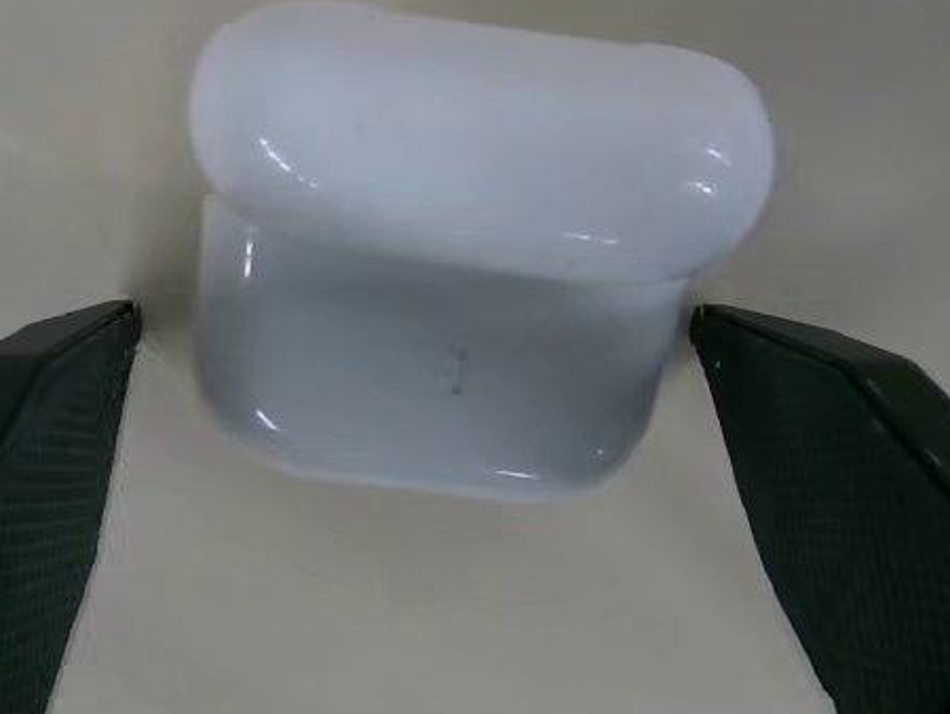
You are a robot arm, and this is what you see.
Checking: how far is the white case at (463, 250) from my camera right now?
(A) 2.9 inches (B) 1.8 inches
(A) 2.9 inches
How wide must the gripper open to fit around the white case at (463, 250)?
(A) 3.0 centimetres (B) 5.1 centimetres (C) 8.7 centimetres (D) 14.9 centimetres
(B) 5.1 centimetres
